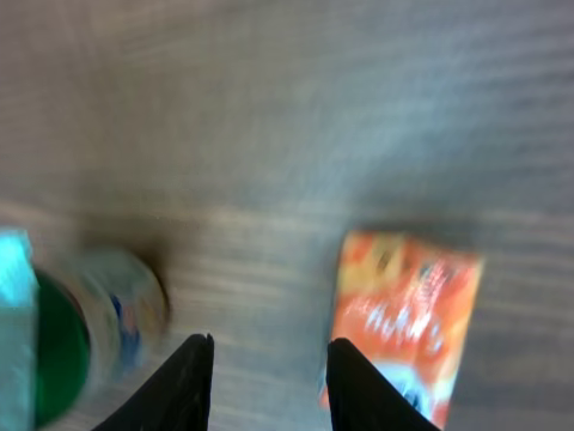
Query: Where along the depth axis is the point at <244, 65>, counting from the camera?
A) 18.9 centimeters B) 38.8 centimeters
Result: A)
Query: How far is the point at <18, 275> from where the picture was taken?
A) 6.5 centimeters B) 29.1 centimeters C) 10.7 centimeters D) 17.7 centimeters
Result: C)
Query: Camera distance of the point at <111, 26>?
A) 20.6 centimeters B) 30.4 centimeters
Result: A)
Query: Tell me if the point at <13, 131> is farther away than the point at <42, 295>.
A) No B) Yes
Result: B)
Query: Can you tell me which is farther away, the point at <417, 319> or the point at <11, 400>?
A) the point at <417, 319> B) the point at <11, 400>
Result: A)
